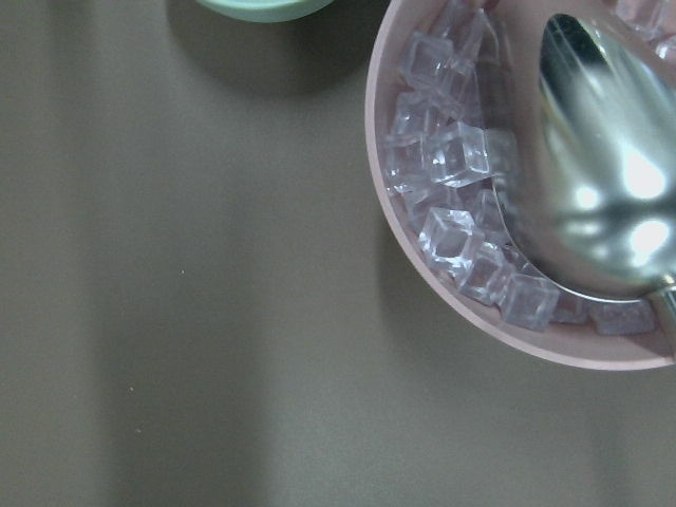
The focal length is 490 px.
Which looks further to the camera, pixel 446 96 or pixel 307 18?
pixel 307 18

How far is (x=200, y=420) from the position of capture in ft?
0.946

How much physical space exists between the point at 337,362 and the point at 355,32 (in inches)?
7.69

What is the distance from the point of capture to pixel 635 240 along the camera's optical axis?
185 mm

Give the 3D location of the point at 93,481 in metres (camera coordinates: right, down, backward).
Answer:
(-0.146, 0.136, -0.289)

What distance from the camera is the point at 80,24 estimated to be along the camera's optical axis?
0.289m

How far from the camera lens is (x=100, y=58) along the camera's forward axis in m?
0.289

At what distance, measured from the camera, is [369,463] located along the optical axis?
11.33 inches

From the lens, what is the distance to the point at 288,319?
28.8 centimetres

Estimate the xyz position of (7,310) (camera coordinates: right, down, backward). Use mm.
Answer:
(-197, 35, -289)

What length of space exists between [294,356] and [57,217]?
16.3 centimetres

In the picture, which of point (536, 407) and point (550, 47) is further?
point (536, 407)

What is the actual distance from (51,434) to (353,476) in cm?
18.1

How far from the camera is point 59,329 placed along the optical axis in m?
0.289

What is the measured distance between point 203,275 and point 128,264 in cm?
4.5

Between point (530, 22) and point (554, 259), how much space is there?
0.108m

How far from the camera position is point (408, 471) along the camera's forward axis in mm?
288

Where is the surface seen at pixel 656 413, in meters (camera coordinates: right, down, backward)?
(0.187, 0.096, -0.287)

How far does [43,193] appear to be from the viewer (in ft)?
0.947

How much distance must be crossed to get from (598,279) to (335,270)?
141mm

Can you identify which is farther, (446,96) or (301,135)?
(301,135)
